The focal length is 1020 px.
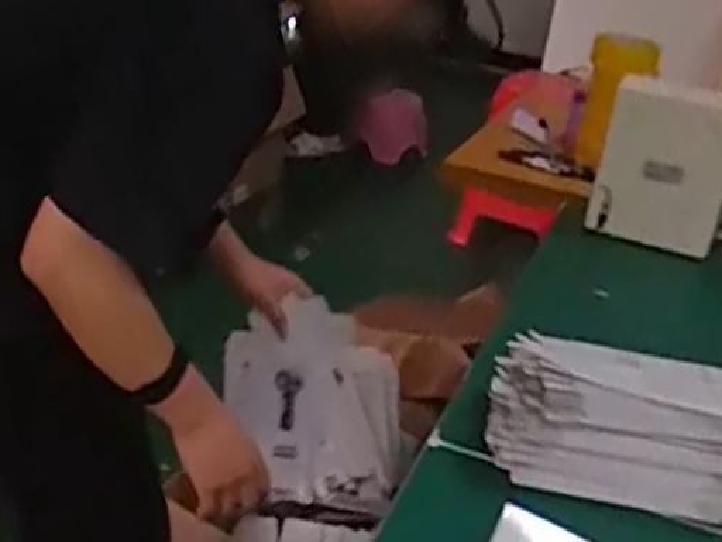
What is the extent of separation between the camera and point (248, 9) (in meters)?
1.12

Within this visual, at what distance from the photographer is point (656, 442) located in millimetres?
954

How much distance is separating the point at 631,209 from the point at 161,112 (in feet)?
2.34

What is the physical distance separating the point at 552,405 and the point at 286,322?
0.62 metres

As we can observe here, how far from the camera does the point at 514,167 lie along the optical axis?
1779mm

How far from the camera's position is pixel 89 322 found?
1.02 m

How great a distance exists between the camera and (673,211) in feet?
4.86

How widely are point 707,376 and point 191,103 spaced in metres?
0.64

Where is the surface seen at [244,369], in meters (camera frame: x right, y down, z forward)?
(-0.169, 0.143, 1.487)

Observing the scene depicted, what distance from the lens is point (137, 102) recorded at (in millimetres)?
1123

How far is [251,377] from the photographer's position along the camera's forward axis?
1491 millimetres

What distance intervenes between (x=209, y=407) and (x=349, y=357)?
38.2 cm

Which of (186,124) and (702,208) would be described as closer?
(186,124)

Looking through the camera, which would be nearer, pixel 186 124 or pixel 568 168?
pixel 186 124

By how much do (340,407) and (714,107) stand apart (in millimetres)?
670

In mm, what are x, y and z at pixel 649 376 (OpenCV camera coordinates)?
(296, 108, 1053)

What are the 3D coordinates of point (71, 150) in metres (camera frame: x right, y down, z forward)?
(-0.323, -0.135, 1.137)

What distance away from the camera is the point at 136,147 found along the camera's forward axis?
120.5 cm

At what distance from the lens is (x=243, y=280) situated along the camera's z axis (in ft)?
4.89

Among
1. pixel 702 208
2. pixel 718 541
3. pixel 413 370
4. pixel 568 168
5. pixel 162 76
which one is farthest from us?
pixel 413 370

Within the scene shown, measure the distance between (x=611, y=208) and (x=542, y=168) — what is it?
0.881 feet

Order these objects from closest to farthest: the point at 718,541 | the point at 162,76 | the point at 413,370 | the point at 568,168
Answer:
1. the point at 718,541
2. the point at 162,76
3. the point at 568,168
4. the point at 413,370
